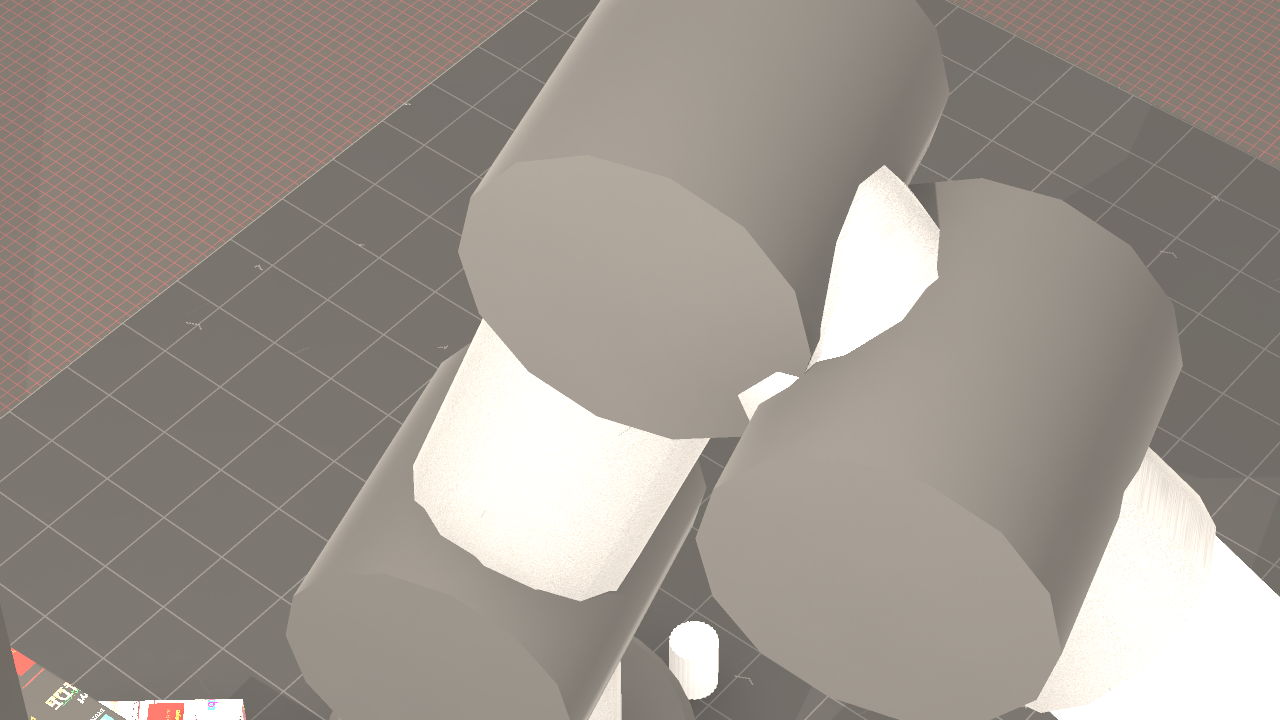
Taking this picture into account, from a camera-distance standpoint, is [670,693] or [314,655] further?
[670,693]

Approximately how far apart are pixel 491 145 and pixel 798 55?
0.55 m

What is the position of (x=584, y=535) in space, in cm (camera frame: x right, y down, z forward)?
(-1.7, 5.3, 96.7)

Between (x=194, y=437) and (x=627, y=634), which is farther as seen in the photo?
(x=194, y=437)

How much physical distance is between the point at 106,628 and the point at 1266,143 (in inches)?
62.72

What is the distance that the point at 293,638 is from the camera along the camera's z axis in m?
1.03

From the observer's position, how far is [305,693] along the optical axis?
118.6 centimetres

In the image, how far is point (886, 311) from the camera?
83.8 cm

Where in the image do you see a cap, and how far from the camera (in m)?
(695, 658), 1.166 m

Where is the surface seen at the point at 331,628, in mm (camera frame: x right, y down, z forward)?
(-99, 86, 1018)

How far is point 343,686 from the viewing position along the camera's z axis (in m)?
1.04

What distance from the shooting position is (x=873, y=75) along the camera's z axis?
86.3 centimetres

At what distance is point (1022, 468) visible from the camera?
812 mm

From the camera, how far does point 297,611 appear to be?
1.02m

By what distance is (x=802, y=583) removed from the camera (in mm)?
846

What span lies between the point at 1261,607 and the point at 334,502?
1.517 ft

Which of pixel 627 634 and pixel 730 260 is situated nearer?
pixel 730 260

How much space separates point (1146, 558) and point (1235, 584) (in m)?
0.04
